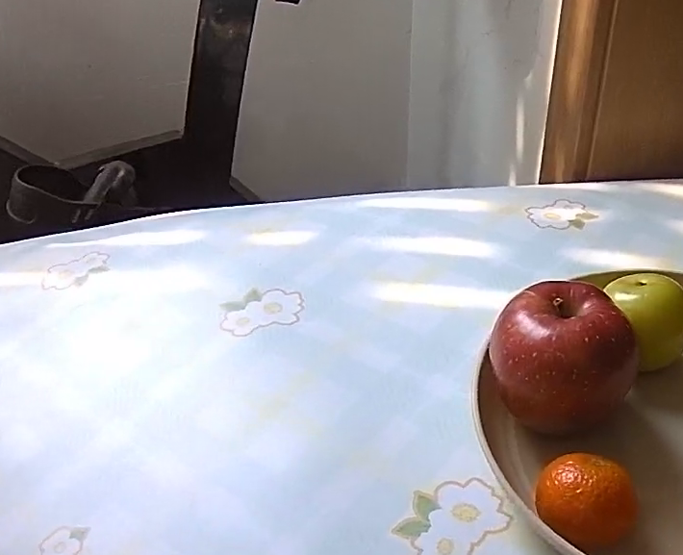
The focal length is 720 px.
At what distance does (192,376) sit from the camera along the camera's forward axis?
35.0 cm

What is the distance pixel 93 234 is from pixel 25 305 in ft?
0.29

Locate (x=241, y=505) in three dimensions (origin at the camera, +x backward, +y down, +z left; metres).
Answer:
(-0.284, 0.091, 0.043)

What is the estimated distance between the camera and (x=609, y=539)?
0.23 metres

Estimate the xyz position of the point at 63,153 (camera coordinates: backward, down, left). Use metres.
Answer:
(-1.073, -0.207, 0.442)

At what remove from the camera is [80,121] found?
1053 mm

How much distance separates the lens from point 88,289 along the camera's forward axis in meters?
0.42

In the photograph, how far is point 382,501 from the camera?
28.0 cm

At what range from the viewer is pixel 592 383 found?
0.26 m

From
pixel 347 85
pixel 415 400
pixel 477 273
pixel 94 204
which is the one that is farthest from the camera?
pixel 347 85

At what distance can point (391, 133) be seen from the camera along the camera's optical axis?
1.15 meters

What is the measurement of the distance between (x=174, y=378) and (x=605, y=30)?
0.37 m

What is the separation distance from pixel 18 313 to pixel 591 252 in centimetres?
34.8

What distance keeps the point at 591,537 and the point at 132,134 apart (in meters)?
1.00

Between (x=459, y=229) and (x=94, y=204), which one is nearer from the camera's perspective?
(x=459, y=229)

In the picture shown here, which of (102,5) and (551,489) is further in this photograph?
(102,5)

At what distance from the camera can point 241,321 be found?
0.38 meters

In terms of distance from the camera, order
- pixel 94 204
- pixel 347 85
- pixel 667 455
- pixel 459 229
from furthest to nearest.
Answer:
1. pixel 347 85
2. pixel 94 204
3. pixel 459 229
4. pixel 667 455

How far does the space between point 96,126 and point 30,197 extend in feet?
1.64

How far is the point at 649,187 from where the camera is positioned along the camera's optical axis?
0.49m

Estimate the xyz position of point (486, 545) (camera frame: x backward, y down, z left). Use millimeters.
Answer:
(-259, 103, -54)

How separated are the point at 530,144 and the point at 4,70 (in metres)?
0.80

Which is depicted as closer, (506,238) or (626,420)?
(626,420)
